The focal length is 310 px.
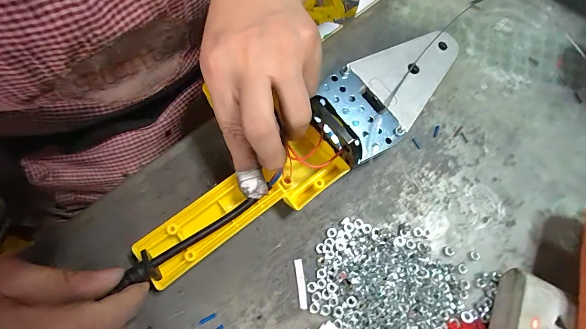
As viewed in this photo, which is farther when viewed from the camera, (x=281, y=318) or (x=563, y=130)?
(x=563, y=130)

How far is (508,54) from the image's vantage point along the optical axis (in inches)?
11.34

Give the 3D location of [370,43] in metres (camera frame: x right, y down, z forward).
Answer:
(0.071, -0.111, 0.288)

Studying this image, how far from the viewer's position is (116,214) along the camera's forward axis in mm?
227

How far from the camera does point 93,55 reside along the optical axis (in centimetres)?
20.4

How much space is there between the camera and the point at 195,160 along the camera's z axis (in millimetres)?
239

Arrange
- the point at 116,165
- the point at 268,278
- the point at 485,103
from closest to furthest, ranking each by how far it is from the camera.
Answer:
the point at 268,278 < the point at 485,103 < the point at 116,165

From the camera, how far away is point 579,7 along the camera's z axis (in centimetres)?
30.4

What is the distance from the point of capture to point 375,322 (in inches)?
8.23

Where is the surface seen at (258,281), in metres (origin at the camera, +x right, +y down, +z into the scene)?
(-0.024, 0.081, 0.218)

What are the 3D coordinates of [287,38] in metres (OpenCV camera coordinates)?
(-0.003, -0.070, 0.175)

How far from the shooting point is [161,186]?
0.763 feet

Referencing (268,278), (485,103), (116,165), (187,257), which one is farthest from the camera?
(116,165)

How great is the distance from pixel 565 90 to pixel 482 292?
0.197 metres

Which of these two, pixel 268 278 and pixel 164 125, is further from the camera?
pixel 164 125

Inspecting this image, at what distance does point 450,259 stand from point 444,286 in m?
0.020

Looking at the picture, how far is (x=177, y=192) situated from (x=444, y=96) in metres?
0.232

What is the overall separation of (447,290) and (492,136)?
5.23 inches

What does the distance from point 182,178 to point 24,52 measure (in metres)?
0.117

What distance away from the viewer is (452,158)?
256 mm

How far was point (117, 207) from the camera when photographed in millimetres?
228

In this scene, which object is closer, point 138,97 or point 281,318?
point 281,318

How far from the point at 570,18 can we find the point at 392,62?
0.202m
